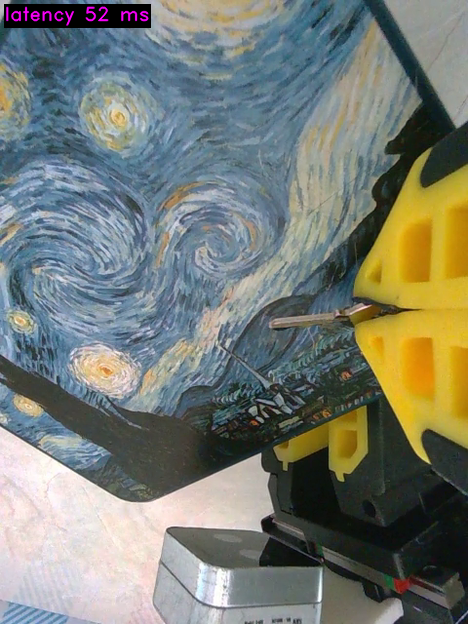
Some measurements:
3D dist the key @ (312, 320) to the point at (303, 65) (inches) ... 2.1
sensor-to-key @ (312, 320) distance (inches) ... 3.7
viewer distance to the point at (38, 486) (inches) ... 12.7
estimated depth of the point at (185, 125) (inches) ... 3.0
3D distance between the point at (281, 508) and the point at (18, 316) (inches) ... 5.1
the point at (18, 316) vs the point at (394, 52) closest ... point at (394, 52)
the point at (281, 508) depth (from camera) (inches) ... 6.5
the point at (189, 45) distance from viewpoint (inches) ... 2.7
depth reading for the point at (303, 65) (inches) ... 2.7
